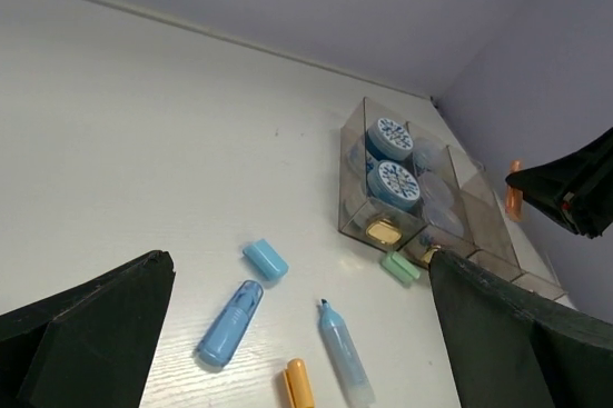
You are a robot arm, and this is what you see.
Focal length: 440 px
required lateral move for the blue cap located at [260, 254] = left
remaining stroke from the jaw tips to the blue pen located at [352, 376] (inches) = 1.8
the blue pen located at [352, 376] side-to-side offset relative to the gripper (inches) = right by 1.4
